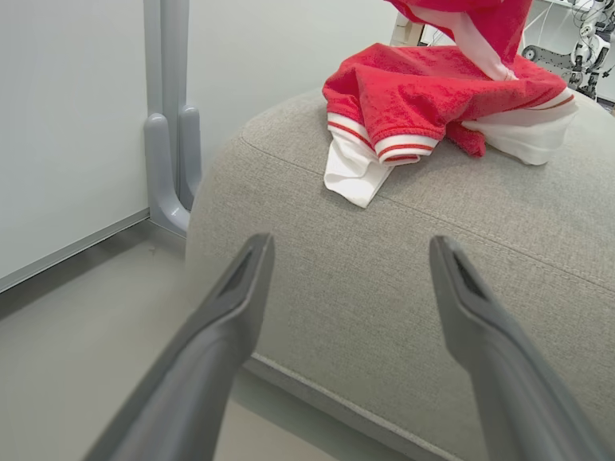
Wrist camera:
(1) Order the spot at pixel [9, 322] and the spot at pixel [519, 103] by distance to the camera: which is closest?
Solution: spot at pixel [519, 103]
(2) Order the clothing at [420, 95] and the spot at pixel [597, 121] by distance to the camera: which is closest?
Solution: clothing at [420, 95]
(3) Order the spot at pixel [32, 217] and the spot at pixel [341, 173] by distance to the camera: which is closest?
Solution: spot at pixel [341, 173]
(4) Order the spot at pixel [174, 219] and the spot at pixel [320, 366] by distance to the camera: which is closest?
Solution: spot at pixel [320, 366]
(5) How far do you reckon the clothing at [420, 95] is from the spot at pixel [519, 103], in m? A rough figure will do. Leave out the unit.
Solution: 0.09
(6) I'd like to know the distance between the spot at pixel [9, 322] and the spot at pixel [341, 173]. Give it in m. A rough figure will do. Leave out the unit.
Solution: 0.50
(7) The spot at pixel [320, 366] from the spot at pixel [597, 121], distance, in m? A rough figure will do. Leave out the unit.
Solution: 0.55
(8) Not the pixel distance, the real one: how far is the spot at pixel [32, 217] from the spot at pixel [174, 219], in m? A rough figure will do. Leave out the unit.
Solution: 0.20
